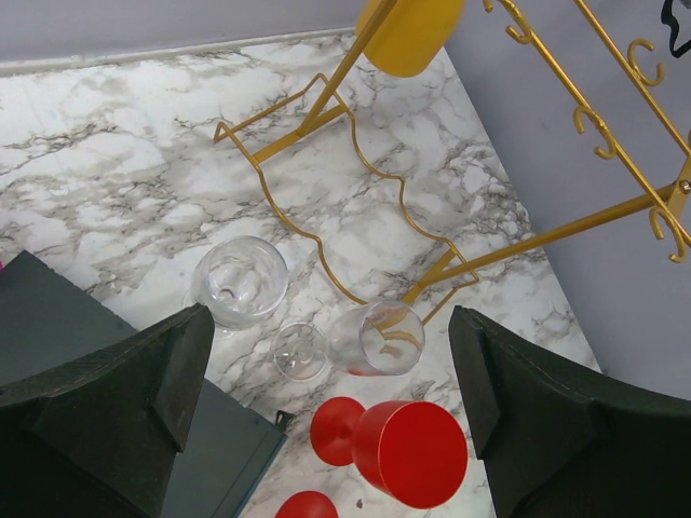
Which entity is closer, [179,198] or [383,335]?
[383,335]

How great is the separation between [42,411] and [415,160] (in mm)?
596

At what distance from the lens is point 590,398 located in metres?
0.070

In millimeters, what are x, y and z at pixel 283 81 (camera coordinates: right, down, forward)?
(-87, -242, 557)

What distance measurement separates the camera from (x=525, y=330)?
2.076 ft

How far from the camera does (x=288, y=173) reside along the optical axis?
0.530 meters

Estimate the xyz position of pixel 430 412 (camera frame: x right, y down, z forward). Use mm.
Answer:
(67, 123, 348)

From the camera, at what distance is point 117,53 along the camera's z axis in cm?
47.6

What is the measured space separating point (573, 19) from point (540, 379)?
2.136ft

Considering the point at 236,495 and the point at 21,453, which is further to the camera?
the point at 236,495

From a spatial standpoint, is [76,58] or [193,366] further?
[76,58]

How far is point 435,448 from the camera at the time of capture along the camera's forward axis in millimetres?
345

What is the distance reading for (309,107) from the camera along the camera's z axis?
565mm

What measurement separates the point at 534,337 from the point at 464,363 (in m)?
0.559

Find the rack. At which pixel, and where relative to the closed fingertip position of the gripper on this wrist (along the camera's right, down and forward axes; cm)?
(285, 142), offset (-6.6, -15.7, 33.4)

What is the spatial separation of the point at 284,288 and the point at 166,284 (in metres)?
0.199

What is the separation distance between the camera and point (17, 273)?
352mm

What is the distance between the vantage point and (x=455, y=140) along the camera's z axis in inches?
26.09
